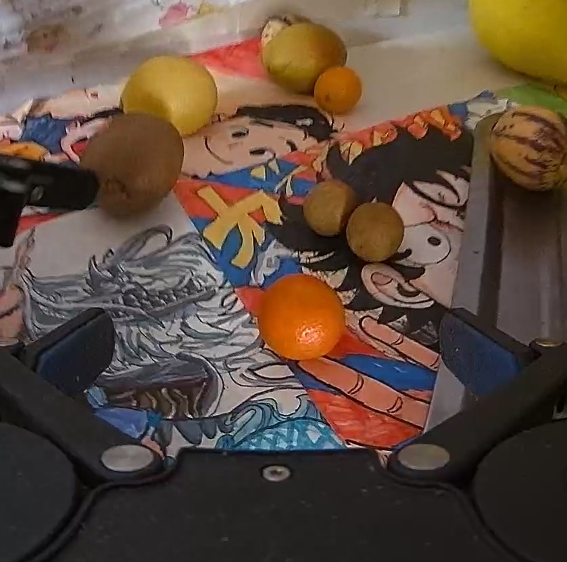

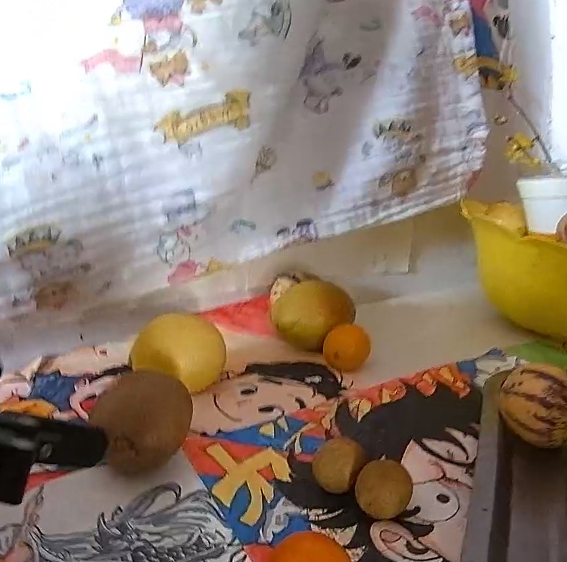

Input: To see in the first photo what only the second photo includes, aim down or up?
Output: up
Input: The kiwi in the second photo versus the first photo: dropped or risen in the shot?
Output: dropped
